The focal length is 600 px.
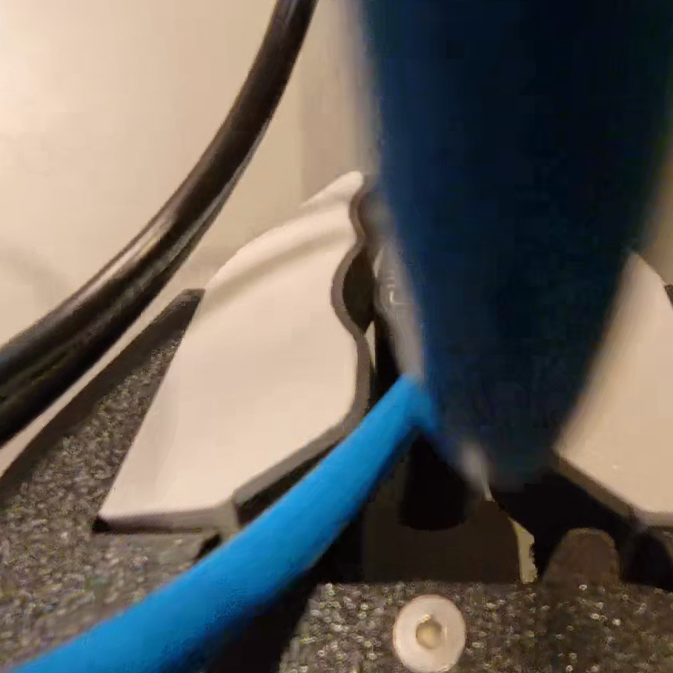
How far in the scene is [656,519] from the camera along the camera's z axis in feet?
0.203

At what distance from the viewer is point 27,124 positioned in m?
0.170

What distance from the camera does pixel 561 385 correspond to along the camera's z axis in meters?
0.060

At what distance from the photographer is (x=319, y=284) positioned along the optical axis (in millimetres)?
95

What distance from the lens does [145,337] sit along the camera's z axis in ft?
0.298

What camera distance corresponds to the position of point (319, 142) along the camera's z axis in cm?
19.1

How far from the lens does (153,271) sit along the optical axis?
88 mm

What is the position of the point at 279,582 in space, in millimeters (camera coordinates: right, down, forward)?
(-4, 21, 60)

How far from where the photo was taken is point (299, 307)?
92 mm

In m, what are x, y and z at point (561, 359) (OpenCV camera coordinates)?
(0.022, 0.002, 0.057)

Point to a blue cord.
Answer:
(136, 644)
